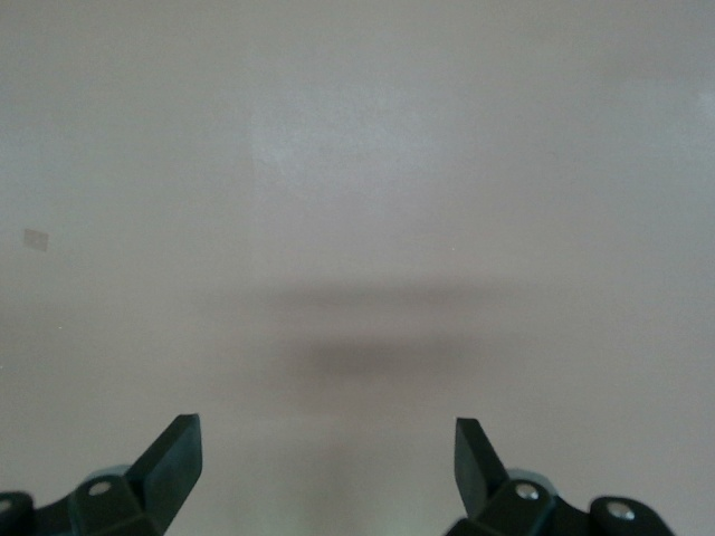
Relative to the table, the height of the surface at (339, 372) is 0.00 m.
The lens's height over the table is 0.54 m.
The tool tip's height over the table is 0.39 m.
